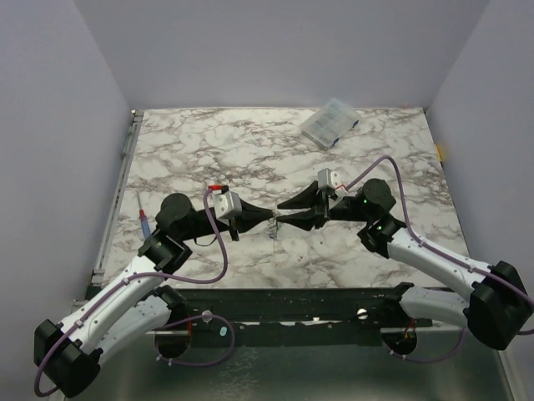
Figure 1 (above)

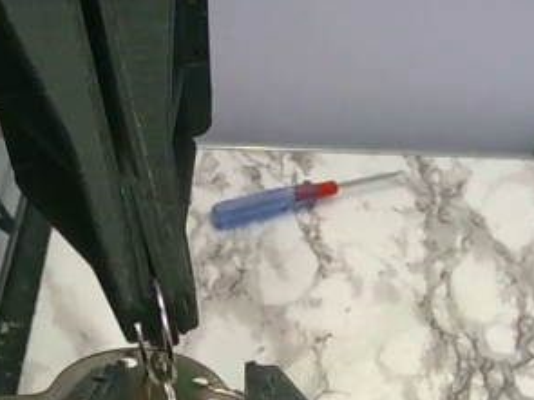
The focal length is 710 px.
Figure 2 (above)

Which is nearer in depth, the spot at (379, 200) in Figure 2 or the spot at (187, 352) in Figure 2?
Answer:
The spot at (187, 352) in Figure 2.
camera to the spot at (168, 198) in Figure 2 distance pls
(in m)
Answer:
0.151 m.
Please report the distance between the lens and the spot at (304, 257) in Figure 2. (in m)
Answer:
0.592 m.
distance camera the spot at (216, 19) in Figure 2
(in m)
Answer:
0.699 m.
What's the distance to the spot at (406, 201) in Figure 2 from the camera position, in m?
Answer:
0.672 m.
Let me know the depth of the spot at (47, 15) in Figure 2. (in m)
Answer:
0.152 m.
